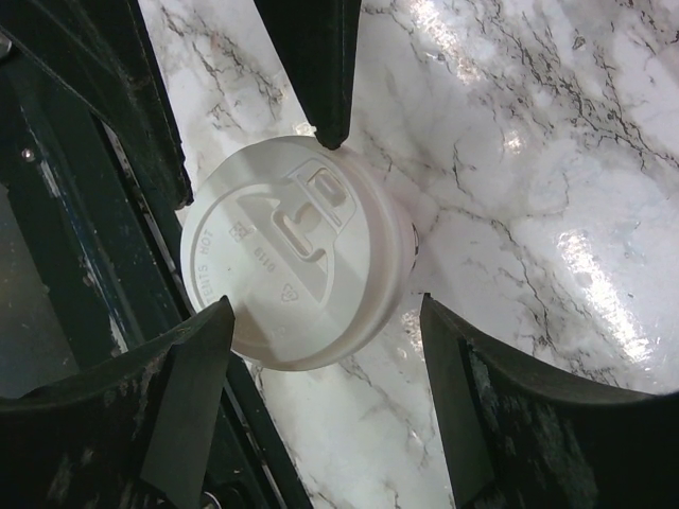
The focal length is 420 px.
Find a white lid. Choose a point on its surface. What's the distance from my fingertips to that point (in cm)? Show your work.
Where the fingertips would meet: pixel (325, 311), depth: about 14.9 cm
White lid: pixel (293, 233), depth: about 14.5 cm
Forward = object depth - fingertip depth = 14.5 - 14.9 = -0.4 cm
Right of the fingertips: about -1.1 cm
Down from the fingertips: about -2.8 cm
Distance = sqrt(forward^2 + right^2 + down^2) = sqrt((-0.4)^2 + (-1.1)^2 + (-2.8)^2) = 3.0 cm
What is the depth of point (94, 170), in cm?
34.2
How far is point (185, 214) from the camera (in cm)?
31.0
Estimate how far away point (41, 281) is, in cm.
37.0
